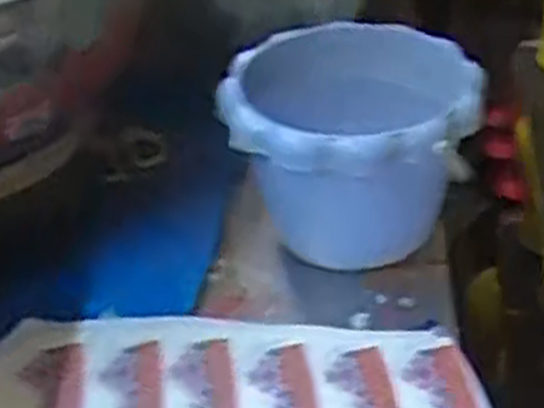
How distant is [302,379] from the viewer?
55.0cm

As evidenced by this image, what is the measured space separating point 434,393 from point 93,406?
0.191m

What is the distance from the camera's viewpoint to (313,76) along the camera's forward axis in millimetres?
687

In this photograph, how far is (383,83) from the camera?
67.9cm

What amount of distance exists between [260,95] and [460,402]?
0.290 m

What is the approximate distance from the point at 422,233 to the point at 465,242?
2.207 ft

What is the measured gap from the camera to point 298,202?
1.966 ft

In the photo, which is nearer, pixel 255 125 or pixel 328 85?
pixel 255 125

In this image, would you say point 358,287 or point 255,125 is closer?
point 255,125

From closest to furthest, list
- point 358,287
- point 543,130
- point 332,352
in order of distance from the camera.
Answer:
1. point 332,352
2. point 358,287
3. point 543,130

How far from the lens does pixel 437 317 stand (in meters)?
0.595

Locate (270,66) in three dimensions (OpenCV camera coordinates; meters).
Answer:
(0.000, -0.094, 0.689)

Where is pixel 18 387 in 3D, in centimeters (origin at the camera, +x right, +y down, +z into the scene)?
(-14.2, 10.3, 55.6)

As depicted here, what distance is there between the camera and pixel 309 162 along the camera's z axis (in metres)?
0.563

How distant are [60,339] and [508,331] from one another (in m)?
0.678

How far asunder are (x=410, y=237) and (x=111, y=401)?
0.692ft

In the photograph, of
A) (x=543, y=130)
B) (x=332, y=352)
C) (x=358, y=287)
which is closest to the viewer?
(x=332, y=352)

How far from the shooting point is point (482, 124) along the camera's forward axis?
22.38 inches

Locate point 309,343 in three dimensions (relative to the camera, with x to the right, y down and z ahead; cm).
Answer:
(2.2, 8.2, 57.6)

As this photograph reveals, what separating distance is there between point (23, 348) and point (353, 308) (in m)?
0.198

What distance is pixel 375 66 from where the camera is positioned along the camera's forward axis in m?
0.675

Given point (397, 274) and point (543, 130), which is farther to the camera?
point (543, 130)

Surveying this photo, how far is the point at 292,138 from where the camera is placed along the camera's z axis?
0.553 metres
